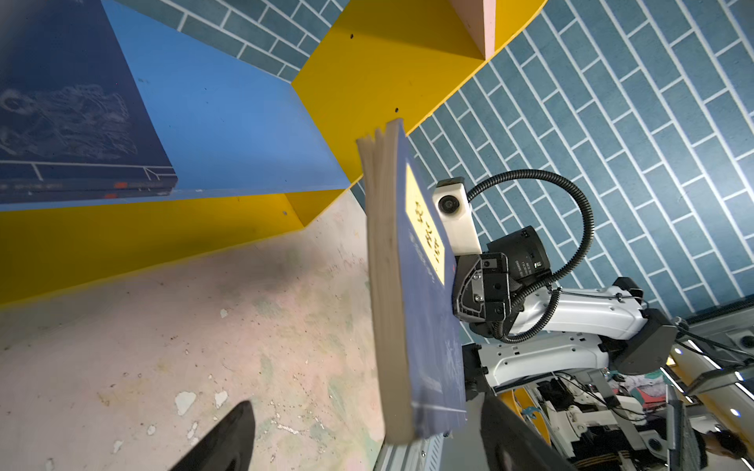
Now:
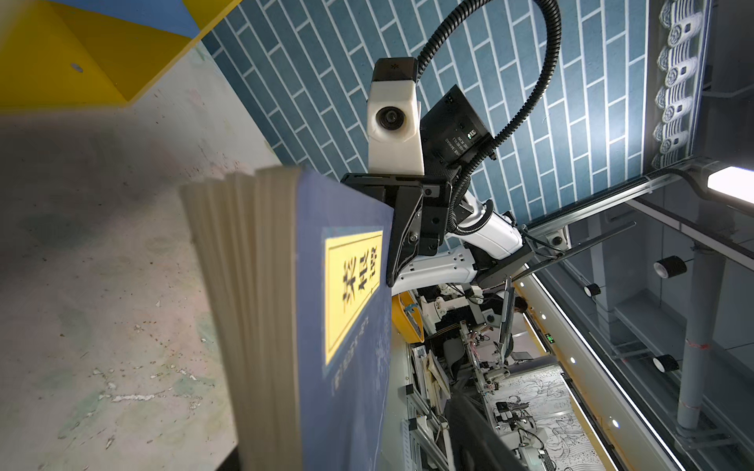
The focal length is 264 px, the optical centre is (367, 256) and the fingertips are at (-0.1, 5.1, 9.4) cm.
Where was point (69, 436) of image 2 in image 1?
[255, 443]
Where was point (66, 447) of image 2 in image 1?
[253, 451]
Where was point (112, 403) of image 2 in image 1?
[276, 429]
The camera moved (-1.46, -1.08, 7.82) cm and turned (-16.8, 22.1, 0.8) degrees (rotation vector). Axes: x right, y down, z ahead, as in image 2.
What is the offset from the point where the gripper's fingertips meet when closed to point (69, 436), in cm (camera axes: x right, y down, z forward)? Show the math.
In image 1: (255, 443)
Lens distortion: small
Without the rotation = (255, 443) rotated by (16.8, -22.1, -0.8) degrees = (141, 378)
Shift in x = 141 - 69 = 72 px
Pixels from centre = 141 - 367 = -226 px
Depth = (focal length × move right - pixels from centre × move ahead) / shift = (264 × (-1.46) - (-226) × 7.82) / 72 = (-385.44 - (-1767.32)) / 72 = 1381.88 / 72 = 19.2 cm
Right of the camera ≈ -21.8 cm
Down from the camera ≈ 12.1 cm
From the fingertips = (right, down, depth) - fingertips = (-21.8, 12.1, 19.2) - (-0.1, 5.1, 9.4) = (-21.7, 7.0, 9.8) cm
Would closing now pinch that exact spot? no
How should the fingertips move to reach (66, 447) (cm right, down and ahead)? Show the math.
In image 1: (253, 451)
Lens distortion: small
Without the rotation = (253, 451) rotated by (16.8, -22.1, -0.8) degrees = (140, 385)
Shift in x = 140 - 66 = 74 px
Pixels from centre = 140 - 367 = -227 px
Depth = (focal length × move right - pixels from centre × move ahead) / shift = (264 × (-1.46) - (-227) × 7.82) / 74 = (-385.44 - (-1775.14)) / 74 = 1389.7 / 74 = 18.8 cm
Right of the camera ≈ -21.6 cm
Down from the camera ≈ 12.6 cm
From the fingertips = (right, down, depth) - fingertips = (-21.6, 12.6, 18.8) - (-0.1, 5.1, 9.4) = (-21.5, 7.5, 9.4) cm
Would closing now pinch that exact spot? no
